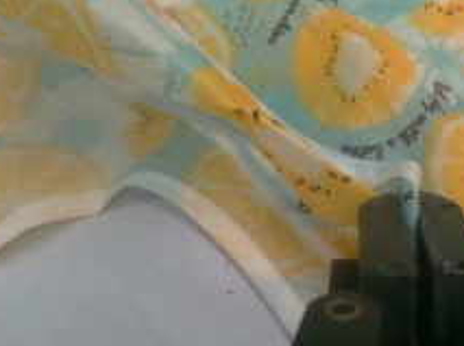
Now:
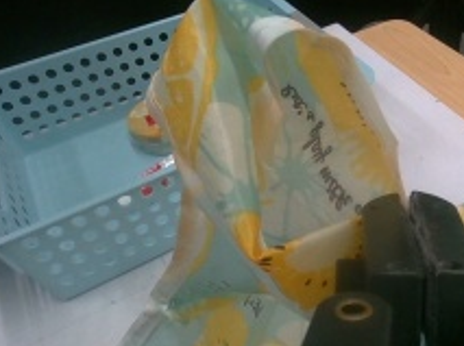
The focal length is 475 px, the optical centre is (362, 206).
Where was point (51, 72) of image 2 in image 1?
out of view
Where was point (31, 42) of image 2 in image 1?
out of view
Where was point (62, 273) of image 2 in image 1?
out of view
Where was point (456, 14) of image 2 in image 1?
out of view
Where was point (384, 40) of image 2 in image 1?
out of view
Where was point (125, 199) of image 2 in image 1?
out of view
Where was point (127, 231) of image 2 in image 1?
out of view
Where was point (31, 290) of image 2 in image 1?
out of view
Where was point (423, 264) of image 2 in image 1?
on the gripper
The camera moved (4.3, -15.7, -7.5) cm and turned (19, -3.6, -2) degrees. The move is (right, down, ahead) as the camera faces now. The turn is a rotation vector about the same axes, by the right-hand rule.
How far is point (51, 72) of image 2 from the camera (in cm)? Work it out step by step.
Same point in image 1: out of view, so can't triangulate
Depth by eye: about 42.4 cm
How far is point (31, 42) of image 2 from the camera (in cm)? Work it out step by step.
Same point in image 1: out of view, so can't triangulate
Depth by eye: about 81.2 cm
